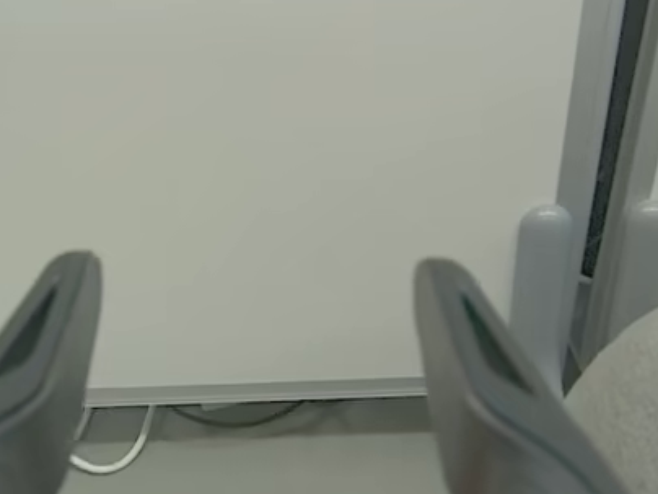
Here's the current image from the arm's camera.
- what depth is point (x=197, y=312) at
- about 0.648m
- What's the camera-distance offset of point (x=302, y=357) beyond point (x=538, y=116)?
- about 0.090m
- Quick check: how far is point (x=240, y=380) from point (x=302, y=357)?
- about 0.058m
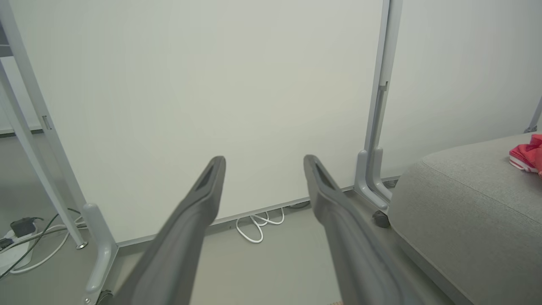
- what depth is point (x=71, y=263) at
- about 0.674m
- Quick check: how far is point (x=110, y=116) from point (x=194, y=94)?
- about 0.222m
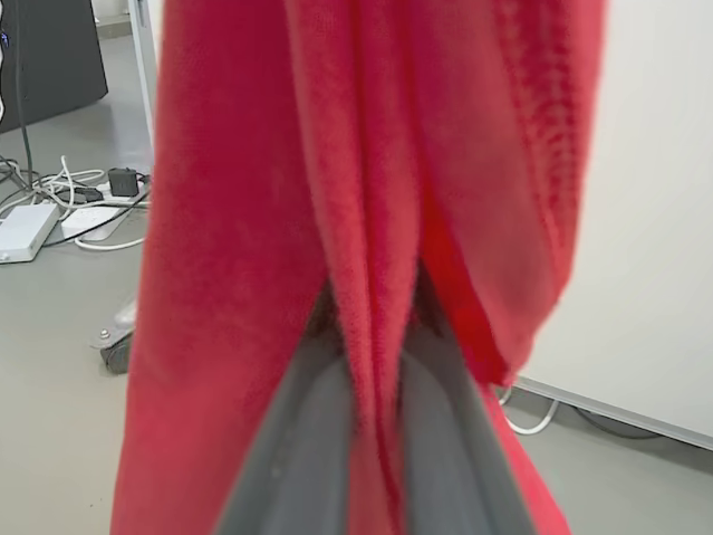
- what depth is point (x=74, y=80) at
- about 1.976m
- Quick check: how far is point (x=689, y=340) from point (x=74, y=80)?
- about 2.116m
